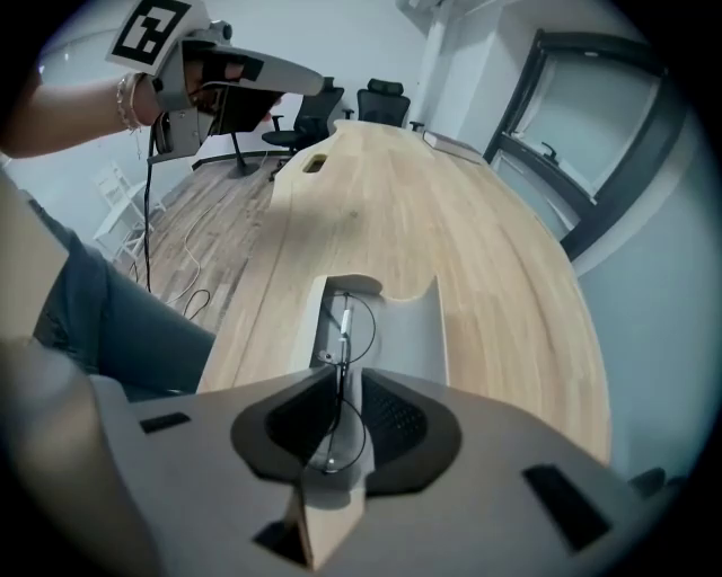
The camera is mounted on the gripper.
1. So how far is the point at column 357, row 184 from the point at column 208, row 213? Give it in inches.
roughly 70.6 in
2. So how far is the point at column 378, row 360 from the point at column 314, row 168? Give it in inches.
roughly 14.4 in
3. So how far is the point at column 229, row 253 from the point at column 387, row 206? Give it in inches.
roughly 50.1 in
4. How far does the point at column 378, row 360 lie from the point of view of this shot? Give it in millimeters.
roughly 134 mm
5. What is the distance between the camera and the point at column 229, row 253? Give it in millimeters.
roughly 1064 mm
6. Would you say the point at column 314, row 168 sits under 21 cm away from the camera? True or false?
false
